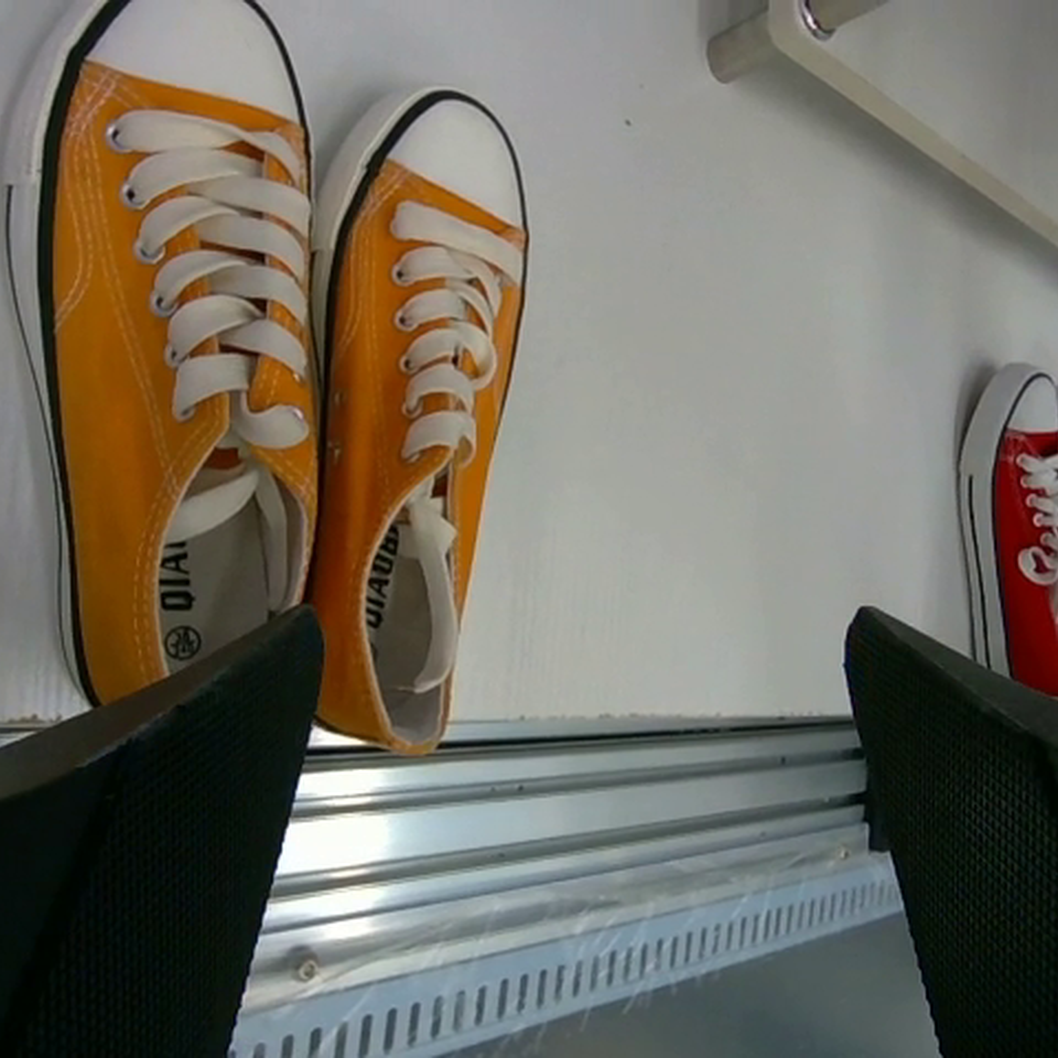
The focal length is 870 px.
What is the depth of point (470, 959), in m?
0.380
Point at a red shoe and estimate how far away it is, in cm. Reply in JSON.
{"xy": [1023, 512], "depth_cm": 62.9}
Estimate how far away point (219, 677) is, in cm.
11.3
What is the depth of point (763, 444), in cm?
49.9
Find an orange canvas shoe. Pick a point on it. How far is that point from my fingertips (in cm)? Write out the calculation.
Where the fingertips would meet: pixel (582, 639), depth ≈ 14.9 cm
Orange canvas shoe: pixel (155, 144), depth ≈ 25.3 cm
Ahead = object depth - fingertip depth = 25.3 - 14.9 = 10.4 cm
Right of the fingertips ≈ -12.9 cm
Down from the fingertips ≈ -13.3 cm
Total distance = sqrt(ahead^2 + right^2 + down^2) = sqrt(10.4^2 + (-12.9)^2 + (-13.3)^2) = 21.2 cm
